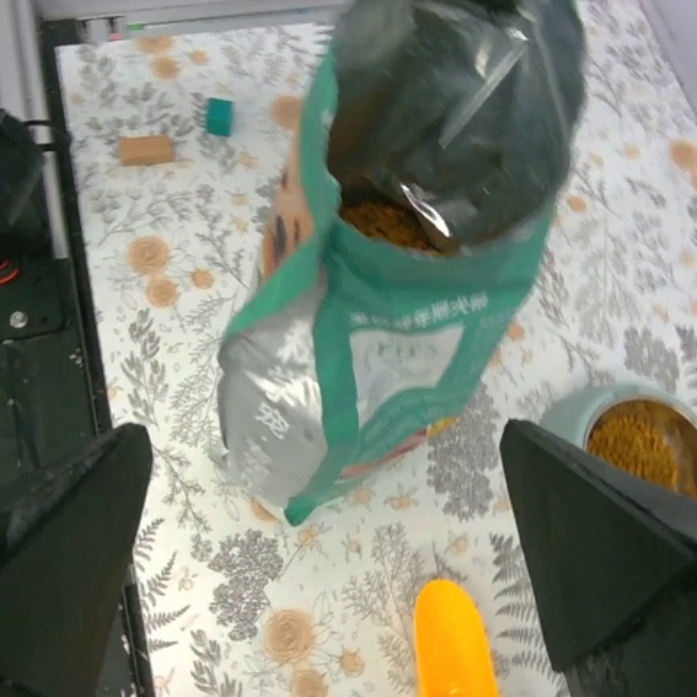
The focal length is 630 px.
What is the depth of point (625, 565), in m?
0.09
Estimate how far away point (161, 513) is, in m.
0.52
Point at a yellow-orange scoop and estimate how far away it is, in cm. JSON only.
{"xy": [447, 628], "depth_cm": 47.5}
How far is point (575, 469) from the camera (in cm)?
10.6
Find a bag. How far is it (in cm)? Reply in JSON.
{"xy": [443, 100], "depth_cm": 30.7}
